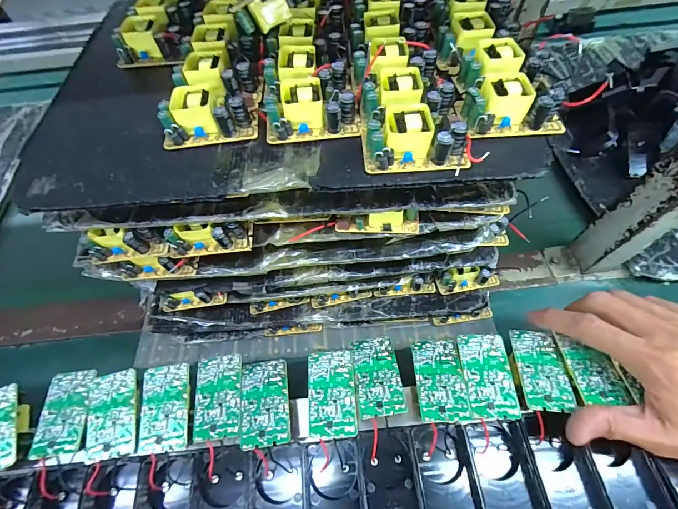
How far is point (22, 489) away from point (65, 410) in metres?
0.08

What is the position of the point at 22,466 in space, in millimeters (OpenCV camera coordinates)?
(-264, 177, 274)

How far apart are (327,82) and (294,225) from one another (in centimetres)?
10.5

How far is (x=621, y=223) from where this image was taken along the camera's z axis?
1.059ft

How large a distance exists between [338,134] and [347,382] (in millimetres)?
190

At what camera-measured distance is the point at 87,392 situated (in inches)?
10.88

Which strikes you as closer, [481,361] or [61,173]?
[61,173]

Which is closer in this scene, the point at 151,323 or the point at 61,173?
the point at 61,173

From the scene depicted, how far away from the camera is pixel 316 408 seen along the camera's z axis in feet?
0.85

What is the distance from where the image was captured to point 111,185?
0.21 meters

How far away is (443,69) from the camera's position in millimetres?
248

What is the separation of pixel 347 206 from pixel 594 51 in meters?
0.65

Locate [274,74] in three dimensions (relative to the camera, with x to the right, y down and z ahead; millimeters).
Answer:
(-45, -125, 229)

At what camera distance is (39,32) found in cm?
87.5

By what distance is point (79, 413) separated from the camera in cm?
26.9

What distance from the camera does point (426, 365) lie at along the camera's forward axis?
271 millimetres

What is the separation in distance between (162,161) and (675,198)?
1.314 feet

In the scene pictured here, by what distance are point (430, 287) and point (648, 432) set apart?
18.6 cm

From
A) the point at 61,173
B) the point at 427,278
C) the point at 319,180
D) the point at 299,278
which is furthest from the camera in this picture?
the point at 427,278

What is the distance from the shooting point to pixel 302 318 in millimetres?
341

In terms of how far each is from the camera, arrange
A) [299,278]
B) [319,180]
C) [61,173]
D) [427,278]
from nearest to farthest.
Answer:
[319,180] → [61,173] → [299,278] → [427,278]

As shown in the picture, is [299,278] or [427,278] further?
[427,278]

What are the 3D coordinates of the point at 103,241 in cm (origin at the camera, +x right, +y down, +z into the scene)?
(-17.7, -0.9, 24.7)
